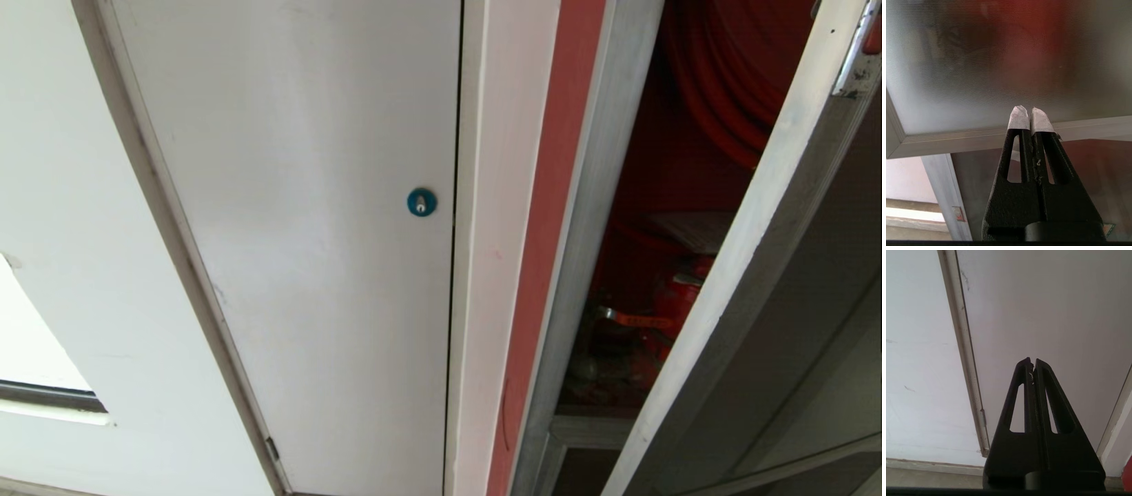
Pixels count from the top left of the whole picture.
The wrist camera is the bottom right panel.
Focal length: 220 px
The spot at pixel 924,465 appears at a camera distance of 117.9 centimeters.
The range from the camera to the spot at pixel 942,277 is 55.6 centimeters.
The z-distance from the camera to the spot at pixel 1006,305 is 61.0 centimeters.
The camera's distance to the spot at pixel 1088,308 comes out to 58.6 centimeters.
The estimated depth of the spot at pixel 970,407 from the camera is 85.1 centimeters.
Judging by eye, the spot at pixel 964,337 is 69.3 centimeters from the camera.
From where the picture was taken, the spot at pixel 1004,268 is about 55.3 centimeters away.
